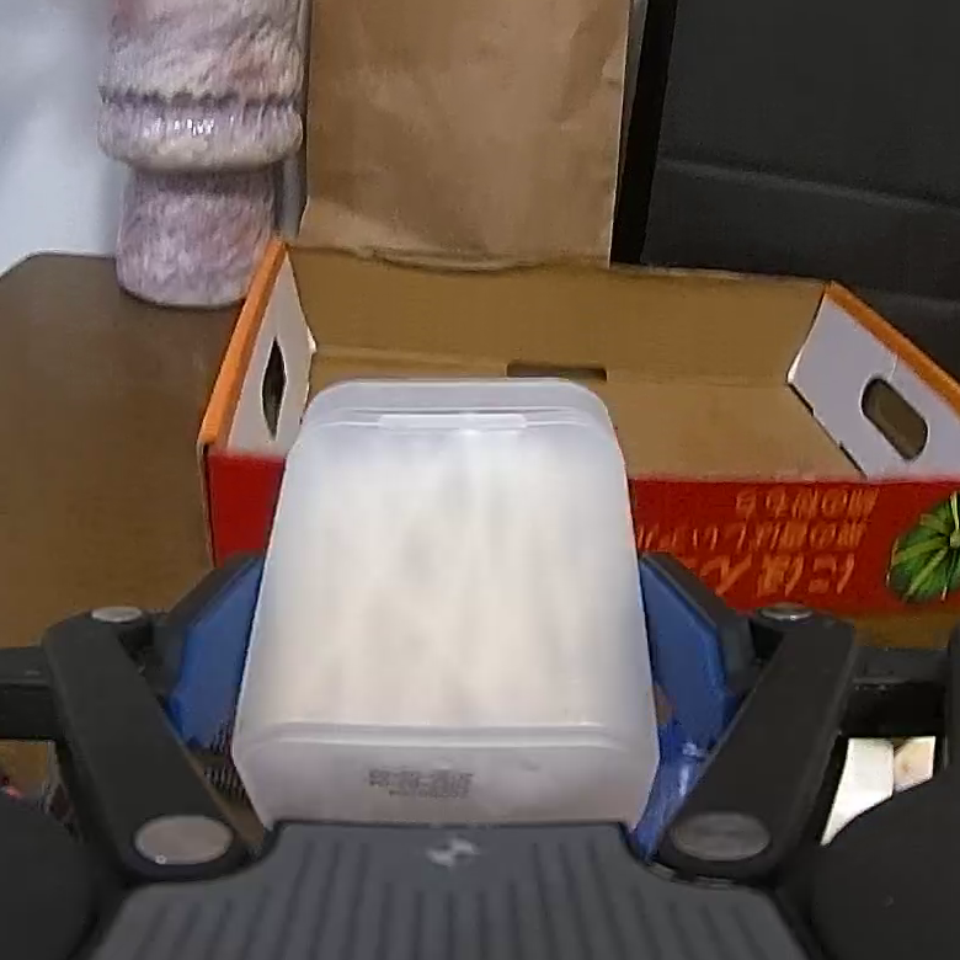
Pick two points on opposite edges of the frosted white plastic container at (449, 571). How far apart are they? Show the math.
Physical span ~ 5.1 cm
Edge pixels: (257, 601), (643, 601)
Apparent span = 643 - 257 = 386 px
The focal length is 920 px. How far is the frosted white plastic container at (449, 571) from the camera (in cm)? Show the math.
Depth = focal length * physical span / apparent span = 920 * 5.1 / 386 = 12.2 cm
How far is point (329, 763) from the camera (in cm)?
9.9
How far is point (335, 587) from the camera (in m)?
0.118
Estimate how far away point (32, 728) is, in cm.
8.7
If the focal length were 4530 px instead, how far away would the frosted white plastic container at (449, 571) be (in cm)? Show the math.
Depth = focal length * physical span / apparent span = 4530 * 5.1 / 386 = 59.9 cm
